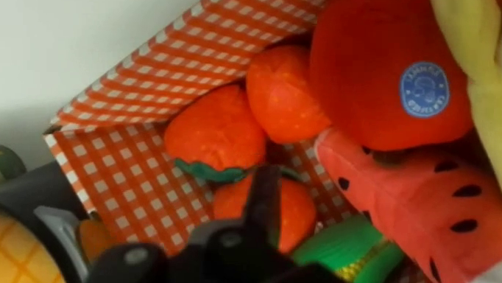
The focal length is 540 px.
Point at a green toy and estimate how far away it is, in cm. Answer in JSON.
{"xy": [351, 248], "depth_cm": 27.1}
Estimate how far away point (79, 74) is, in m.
0.36
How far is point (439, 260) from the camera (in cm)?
20.2
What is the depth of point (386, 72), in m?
0.21
